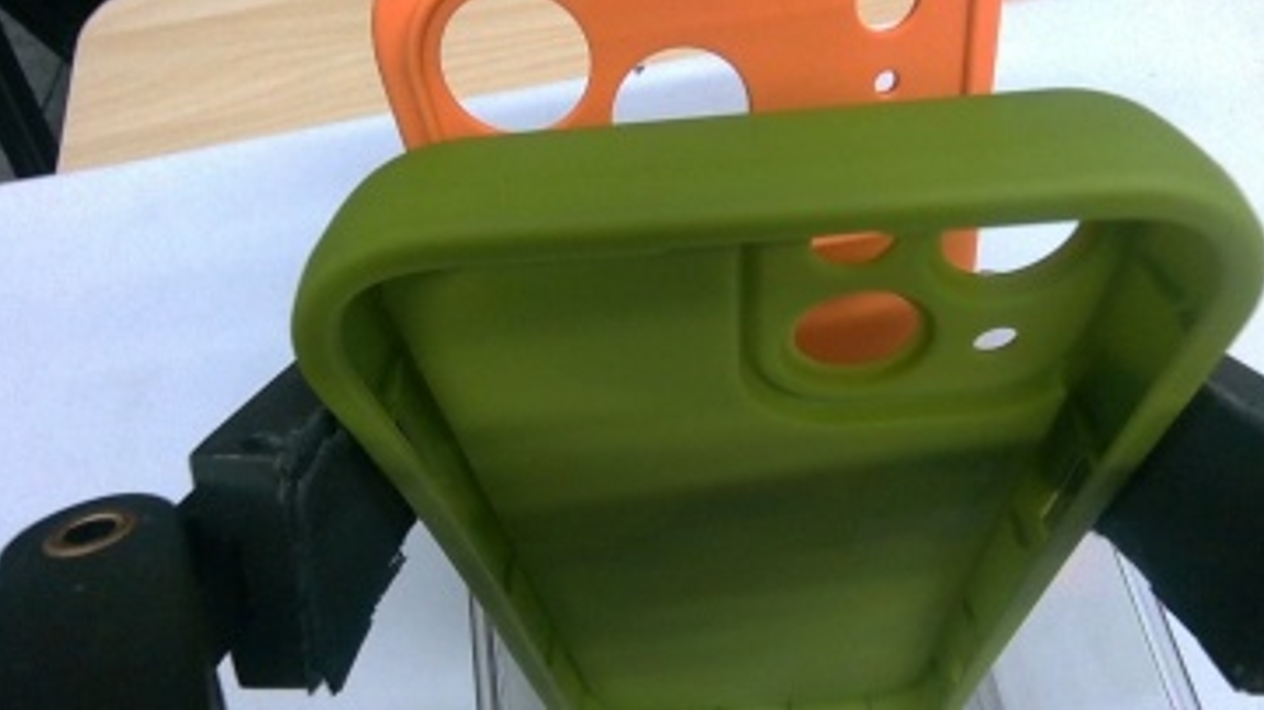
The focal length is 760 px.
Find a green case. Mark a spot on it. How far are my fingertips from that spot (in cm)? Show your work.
Where the fingertips would meet: pixel (744, 341), depth: about 11.4 cm
Green case: pixel (747, 526), depth: about 9.4 cm
Forward = object depth - fingertip depth = 9.4 - 11.4 = -2.0 cm
Right of the fingertips: about -0.1 cm
Down from the fingertips: about 2.2 cm
Total distance = sqrt(forward^2 + right^2 + down^2) = sqrt((-2.0)^2 + (-0.1)^2 + 2.2^2) = 3.0 cm
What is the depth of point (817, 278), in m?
0.07
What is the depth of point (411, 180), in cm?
6.1
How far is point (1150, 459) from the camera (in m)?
0.08
